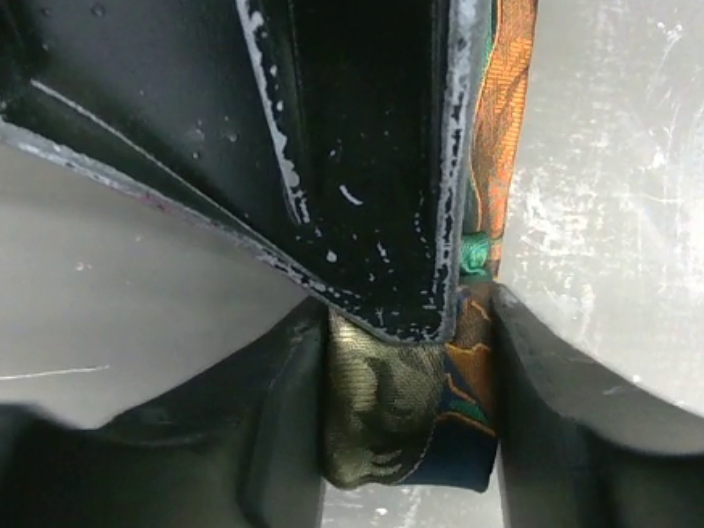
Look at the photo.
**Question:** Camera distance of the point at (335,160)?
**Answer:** 3.4 in

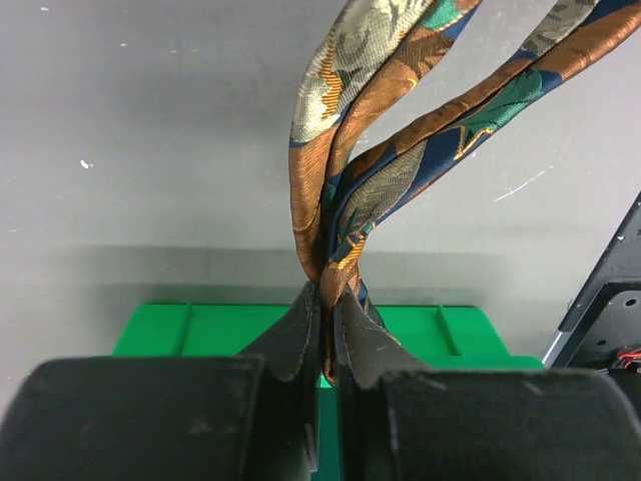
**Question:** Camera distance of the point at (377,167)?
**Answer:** 4.0 in

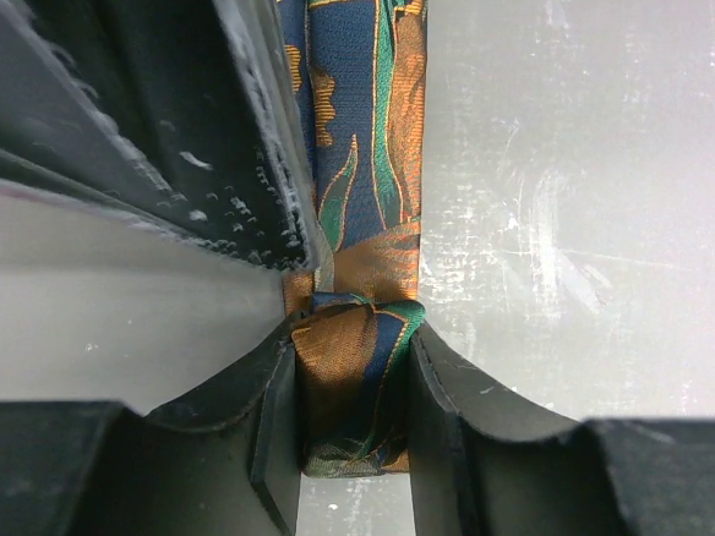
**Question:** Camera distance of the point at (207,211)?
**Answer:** 3.3 in

